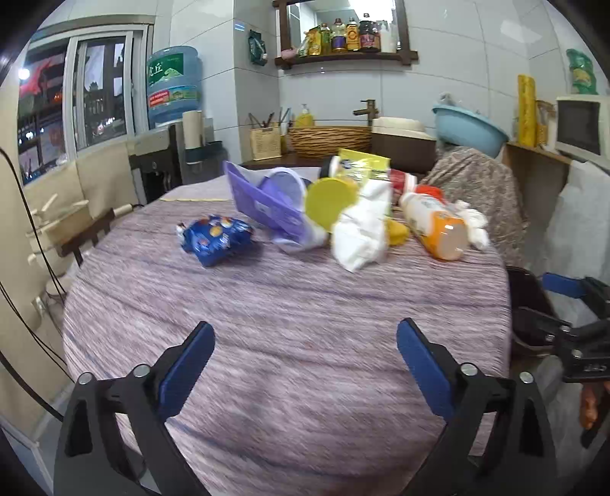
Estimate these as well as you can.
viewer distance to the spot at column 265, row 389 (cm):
14.2
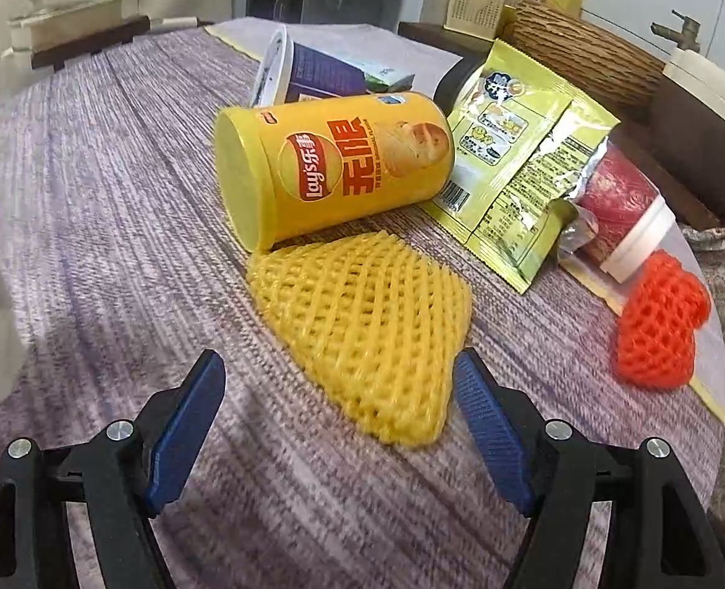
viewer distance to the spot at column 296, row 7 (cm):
71.2
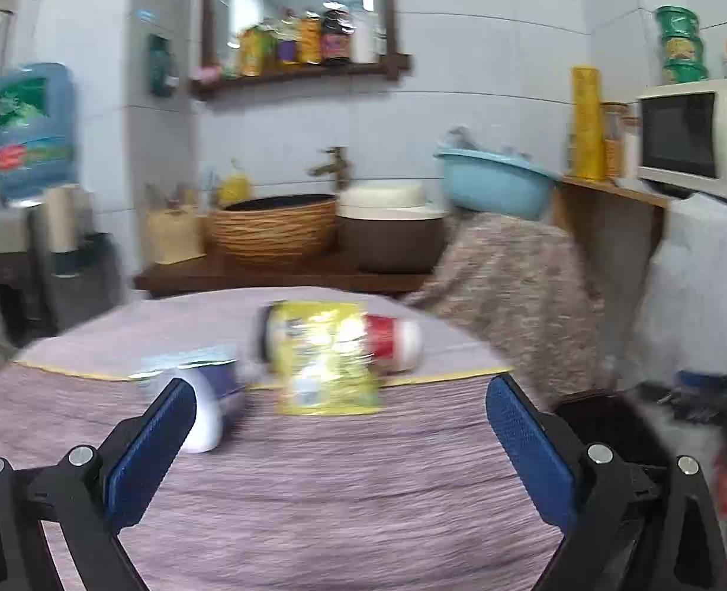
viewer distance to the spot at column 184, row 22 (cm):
89.8
